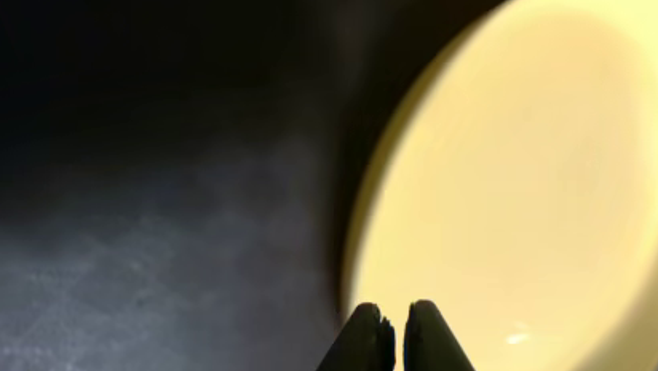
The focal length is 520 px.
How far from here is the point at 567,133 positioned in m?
0.170

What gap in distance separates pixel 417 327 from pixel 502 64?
3.83 inches

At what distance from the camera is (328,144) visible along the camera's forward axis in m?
0.138

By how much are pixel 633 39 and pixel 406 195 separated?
0.104m

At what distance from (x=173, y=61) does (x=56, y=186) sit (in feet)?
0.114

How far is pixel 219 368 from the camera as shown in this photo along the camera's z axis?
0.144m

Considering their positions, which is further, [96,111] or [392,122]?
[392,122]

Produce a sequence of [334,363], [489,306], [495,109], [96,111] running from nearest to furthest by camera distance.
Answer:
1. [334,363]
2. [96,111]
3. [495,109]
4. [489,306]

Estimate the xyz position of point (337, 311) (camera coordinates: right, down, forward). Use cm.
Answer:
(0.3, 3.6, 15.6)

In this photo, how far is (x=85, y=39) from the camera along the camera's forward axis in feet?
0.352

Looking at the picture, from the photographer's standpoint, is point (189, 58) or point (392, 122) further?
point (392, 122)

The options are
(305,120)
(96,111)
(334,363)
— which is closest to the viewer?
(334,363)

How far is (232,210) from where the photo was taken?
132 millimetres

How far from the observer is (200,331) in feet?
0.452

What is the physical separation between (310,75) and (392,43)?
0.025 m

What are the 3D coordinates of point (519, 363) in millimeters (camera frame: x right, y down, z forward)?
(70, 65, 187)

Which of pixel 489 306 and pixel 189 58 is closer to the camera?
pixel 189 58

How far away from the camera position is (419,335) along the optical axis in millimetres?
81

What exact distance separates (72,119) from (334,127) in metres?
0.060

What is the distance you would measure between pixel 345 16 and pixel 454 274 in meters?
0.087

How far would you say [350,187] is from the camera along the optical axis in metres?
0.145

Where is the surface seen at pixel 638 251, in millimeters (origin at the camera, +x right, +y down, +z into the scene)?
(128, 28, 203)

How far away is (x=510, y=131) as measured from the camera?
15.9 cm
